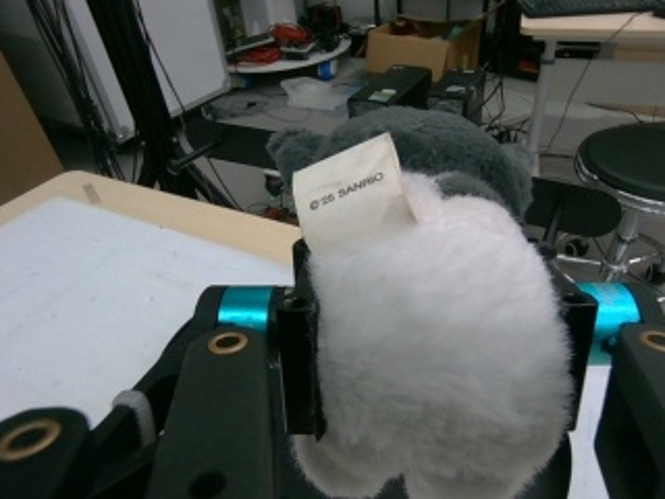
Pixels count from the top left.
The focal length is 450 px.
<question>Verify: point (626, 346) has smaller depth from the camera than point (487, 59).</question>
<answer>Yes.</answer>
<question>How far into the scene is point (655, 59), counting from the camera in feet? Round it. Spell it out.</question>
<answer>Five feet.</answer>
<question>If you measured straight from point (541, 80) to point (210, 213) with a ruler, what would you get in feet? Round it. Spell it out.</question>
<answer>Four feet.</answer>
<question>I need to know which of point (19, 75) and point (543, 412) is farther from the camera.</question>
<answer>Point (19, 75).</answer>
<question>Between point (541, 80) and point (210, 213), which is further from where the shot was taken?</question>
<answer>Point (541, 80).</answer>
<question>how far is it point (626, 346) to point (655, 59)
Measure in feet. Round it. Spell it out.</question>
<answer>Six feet.</answer>
